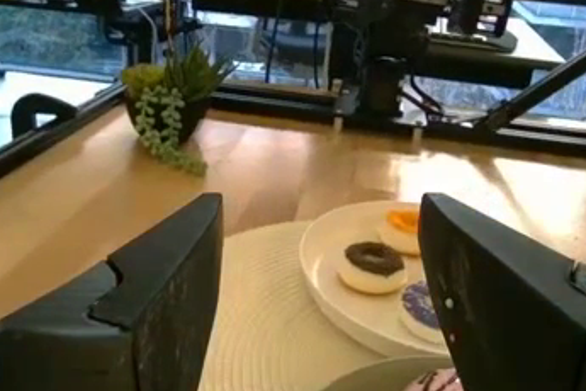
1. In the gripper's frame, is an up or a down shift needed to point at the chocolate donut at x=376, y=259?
down
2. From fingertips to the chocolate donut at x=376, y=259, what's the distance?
12.5 in
